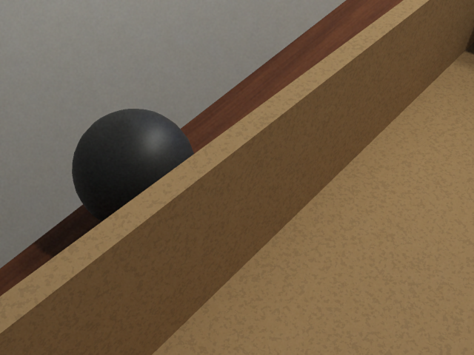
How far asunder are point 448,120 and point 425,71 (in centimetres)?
3.3

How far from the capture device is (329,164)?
278 millimetres

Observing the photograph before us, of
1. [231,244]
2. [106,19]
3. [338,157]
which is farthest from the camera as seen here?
[106,19]

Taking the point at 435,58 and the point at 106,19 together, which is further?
the point at 106,19

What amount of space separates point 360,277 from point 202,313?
7.1 centimetres

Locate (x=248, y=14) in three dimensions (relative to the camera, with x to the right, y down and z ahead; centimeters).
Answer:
(1.9, -26.5, 89.9)

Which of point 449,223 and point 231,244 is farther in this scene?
point 449,223

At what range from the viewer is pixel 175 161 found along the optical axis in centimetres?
23.9

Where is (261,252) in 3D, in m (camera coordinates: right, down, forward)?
(0.011, 0.035, 0.255)

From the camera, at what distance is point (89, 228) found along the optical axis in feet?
0.89

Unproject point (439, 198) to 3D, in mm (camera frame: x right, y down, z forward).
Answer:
(103, 11, 281)

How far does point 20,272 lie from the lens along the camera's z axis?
0.25m

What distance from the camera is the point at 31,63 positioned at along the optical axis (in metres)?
0.59

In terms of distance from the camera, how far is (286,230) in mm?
265

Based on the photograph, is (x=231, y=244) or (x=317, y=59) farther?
(x=317, y=59)

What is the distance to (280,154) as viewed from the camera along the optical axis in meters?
0.23

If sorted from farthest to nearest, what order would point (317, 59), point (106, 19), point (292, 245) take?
point (106, 19) > point (317, 59) > point (292, 245)

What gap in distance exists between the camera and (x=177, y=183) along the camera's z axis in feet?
0.61

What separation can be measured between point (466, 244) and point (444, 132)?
85mm

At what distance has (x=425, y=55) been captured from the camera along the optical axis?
32.0cm

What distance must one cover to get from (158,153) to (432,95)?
0.20 metres

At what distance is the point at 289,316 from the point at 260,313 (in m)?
0.01
